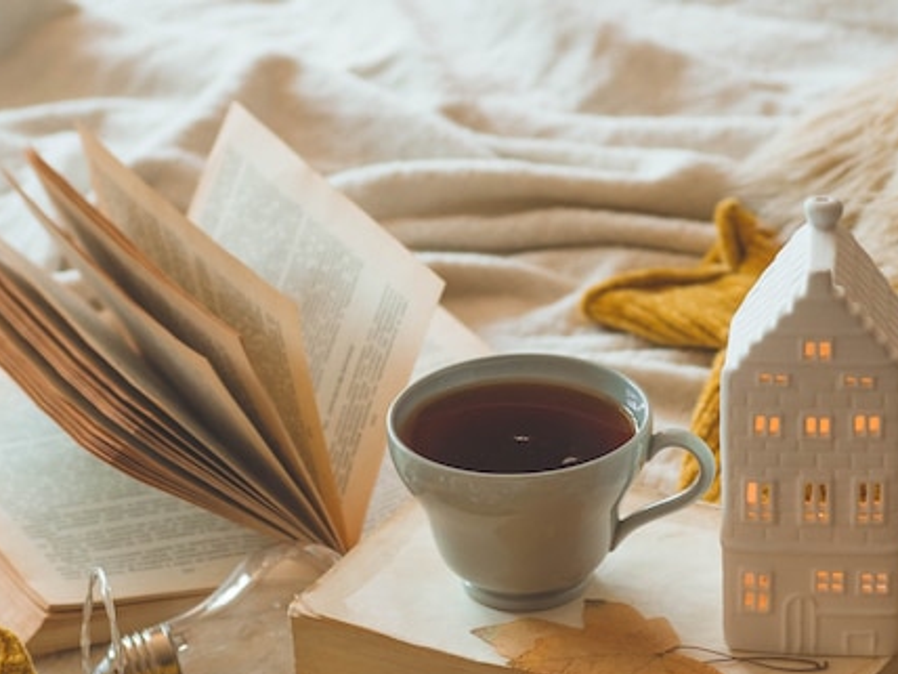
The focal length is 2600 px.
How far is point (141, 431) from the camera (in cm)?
101.5
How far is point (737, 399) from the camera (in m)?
0.817
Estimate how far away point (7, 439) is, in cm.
113.2
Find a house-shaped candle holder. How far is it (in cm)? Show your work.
Pixel: (819, 450)
Edge pixels: (815, 651), (823, 198)
Size in pixels = sqrt((823 - 815)**2 + (651 - 198)**2) = 453 px
Real size ~ 14.3 cm
Depth = focal length * real size / size in pixels = 2600 * 14.3 / 453 = 82.1 cm
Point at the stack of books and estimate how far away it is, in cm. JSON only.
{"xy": [661, 572], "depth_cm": 89.8}
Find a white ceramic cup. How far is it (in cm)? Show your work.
Pixel: (533, 507)
Edge pixels: (403, 481), (710, 481)
Size in pixels = 710 - 403 = 307 px
Real size ~ 10.2 cm
Depth = focal length * real size / size in pixels = 2600 * 10.2 / 307 = 86.4 cm
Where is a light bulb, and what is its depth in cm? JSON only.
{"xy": [219, 635], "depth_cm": 97.4}
